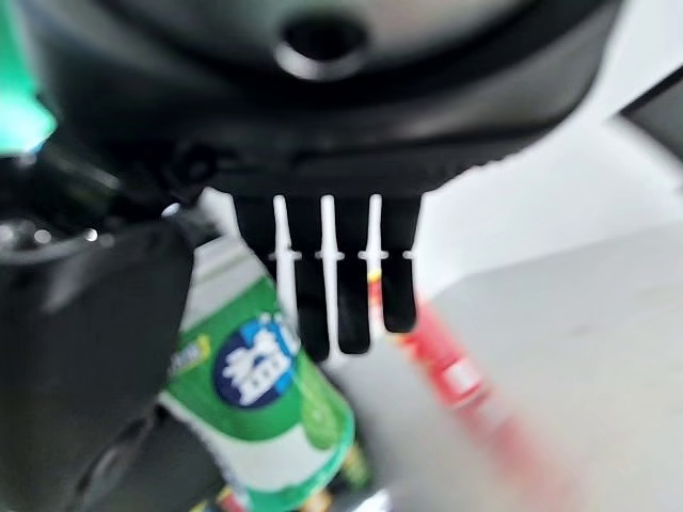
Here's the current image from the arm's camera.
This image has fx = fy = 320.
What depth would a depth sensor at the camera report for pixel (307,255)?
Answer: It's about 5.4 inches away.
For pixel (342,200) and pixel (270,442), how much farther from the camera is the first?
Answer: Pixel (342,200) is farther by 1.3 inches.
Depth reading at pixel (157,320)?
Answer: Looks like 2.4 inches.
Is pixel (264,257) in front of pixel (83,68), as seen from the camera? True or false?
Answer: false
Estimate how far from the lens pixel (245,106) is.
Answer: Roughly 2.0 inches.
